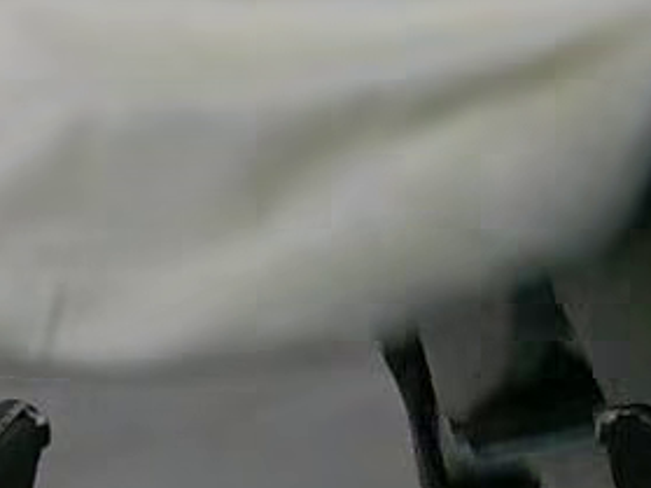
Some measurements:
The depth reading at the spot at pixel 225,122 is 107 mm.
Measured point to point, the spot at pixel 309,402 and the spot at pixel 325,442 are 27 mm apart.
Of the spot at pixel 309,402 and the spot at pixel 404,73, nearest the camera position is the spot at pixel 404,73.
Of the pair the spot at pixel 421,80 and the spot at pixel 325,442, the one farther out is the spot at pixel 325,442.
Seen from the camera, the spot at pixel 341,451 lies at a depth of 577 mm.
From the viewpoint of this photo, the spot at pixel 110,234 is 112 mm away.
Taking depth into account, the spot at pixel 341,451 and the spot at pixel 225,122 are 492 mm apart.
